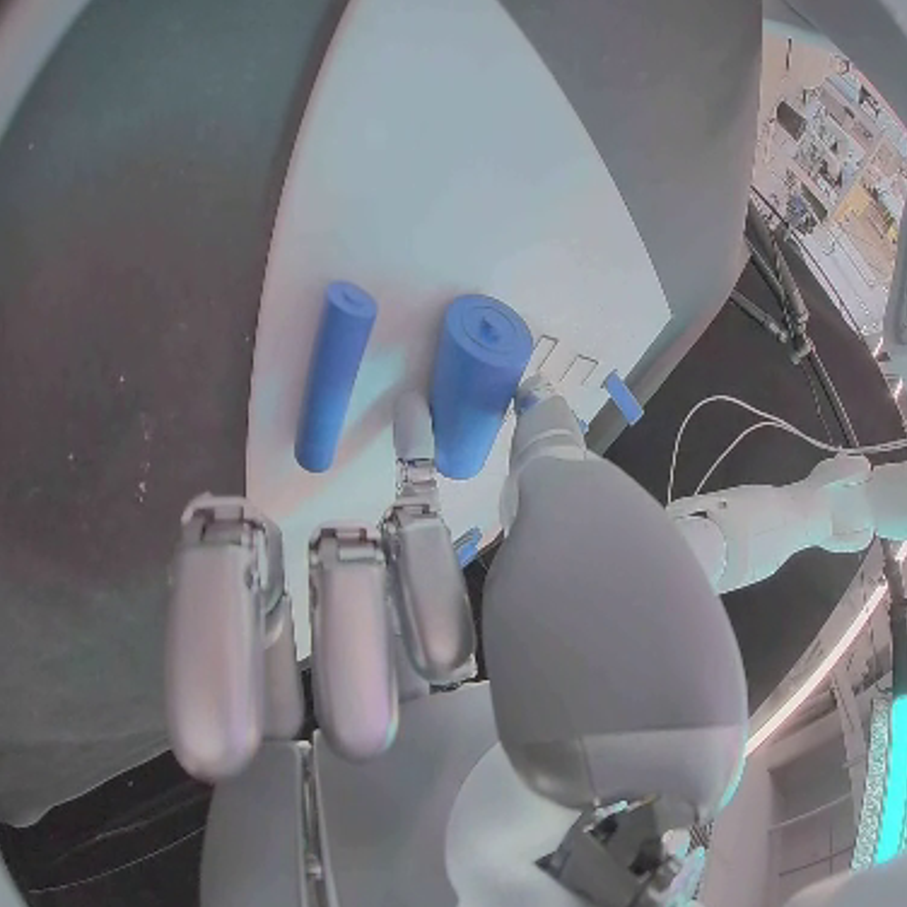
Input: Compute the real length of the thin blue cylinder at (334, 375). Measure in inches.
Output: Estimated 1.9 inches.
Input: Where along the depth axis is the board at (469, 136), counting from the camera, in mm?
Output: Depth: 67 millimeters.
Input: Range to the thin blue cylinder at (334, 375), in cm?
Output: It's about 7.9 centimeters away.
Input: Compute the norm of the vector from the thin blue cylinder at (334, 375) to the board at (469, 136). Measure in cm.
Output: Around 6.4 centimeters, point to point.
